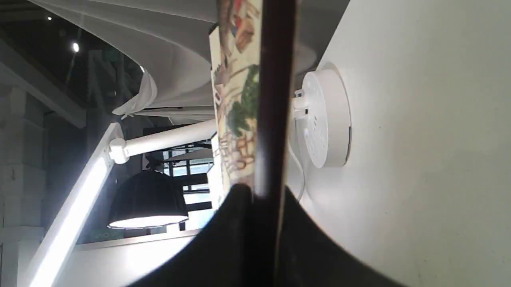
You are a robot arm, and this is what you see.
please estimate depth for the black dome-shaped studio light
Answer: 3.30 m
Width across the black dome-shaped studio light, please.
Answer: 0.64 m
